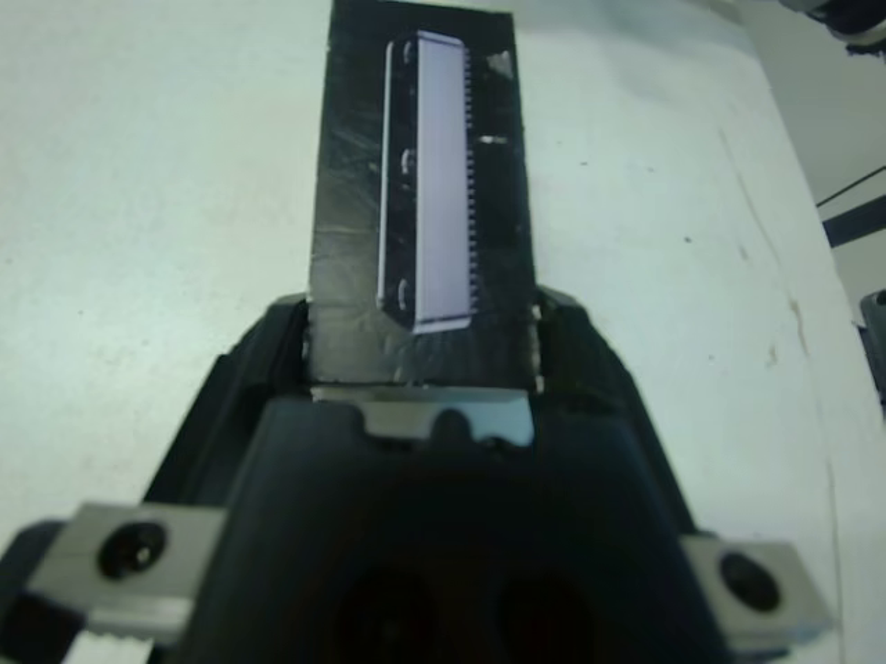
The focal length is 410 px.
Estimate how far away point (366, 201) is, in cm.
10.9
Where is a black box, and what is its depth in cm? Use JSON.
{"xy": [422, 280], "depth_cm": 10.3}
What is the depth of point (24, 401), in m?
0.115
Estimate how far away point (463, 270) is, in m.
0.104
